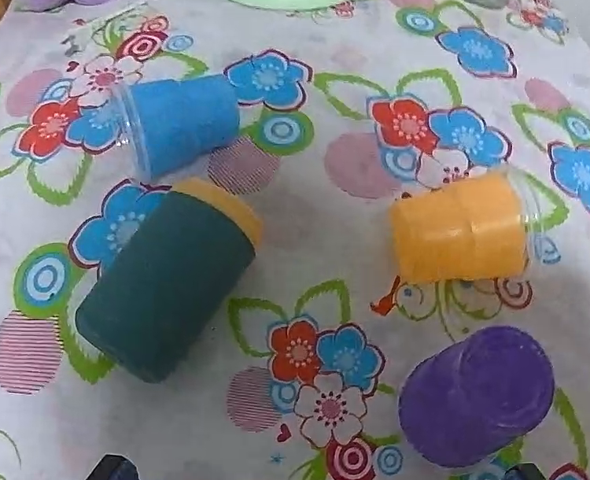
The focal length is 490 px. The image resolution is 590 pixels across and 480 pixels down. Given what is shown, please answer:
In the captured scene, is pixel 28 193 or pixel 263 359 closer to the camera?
pixel 263 359

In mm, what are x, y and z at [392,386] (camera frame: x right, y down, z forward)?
(58, 86, 272)

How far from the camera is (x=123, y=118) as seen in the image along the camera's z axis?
300mm

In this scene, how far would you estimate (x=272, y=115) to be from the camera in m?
0.383

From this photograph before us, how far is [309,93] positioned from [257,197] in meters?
0.117

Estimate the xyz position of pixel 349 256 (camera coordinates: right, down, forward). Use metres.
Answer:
(0.036, 0.010, 0.317)

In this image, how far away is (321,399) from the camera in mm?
267

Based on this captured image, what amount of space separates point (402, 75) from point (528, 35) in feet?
0.674

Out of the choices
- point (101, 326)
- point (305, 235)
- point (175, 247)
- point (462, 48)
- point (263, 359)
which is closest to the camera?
point (101, 326)

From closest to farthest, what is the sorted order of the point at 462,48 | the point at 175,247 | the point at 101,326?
the point at 101,326 < the point at 175,247 < the point at 462,48

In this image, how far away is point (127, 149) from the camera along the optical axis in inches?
14.31

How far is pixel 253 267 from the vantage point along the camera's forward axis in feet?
1.018

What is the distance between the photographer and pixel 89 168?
353 mm

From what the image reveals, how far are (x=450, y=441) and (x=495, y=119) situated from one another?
29.5 cm

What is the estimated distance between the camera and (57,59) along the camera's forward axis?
0.430 metres

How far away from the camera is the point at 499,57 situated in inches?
17.73

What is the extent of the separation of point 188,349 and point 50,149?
0.753 ft

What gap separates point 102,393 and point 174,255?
98 millimetres

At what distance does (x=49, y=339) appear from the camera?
28.1 cm

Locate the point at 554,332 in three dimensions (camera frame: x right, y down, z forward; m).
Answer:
(0.178, 0.058, 0.294)

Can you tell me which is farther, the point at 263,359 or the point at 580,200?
the point at 580,200

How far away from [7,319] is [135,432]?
0.126m

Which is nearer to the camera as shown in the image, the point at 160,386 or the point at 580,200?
the point at 160,386
